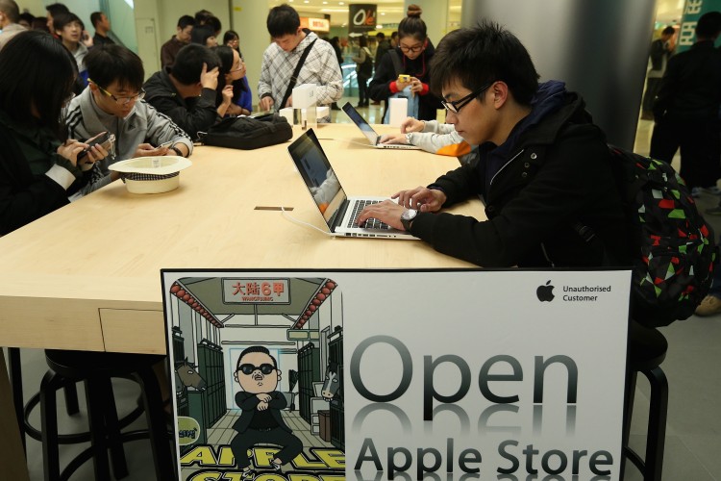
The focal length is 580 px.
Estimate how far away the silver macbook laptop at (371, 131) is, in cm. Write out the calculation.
Edges: (345, 103), (413, 149)
True size ≈ 41.3 cm
Apparent size = √((413 - 345)² + (149 - 103)²) = 82 px
Depth = focal length × true size / apparent size = 580 × 41.3 / 82 = 292.1 cm
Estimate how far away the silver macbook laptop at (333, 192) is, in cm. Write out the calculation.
Edges: (306, 131), (417, 239)
True size ≈ 40.3 cm
Apparent size = √((417 - 306)² + (239 - 131)²) = 155 px
Depth = focal length × true size / apparent size = 580 × 40.3 / 155 = 150.8 cm
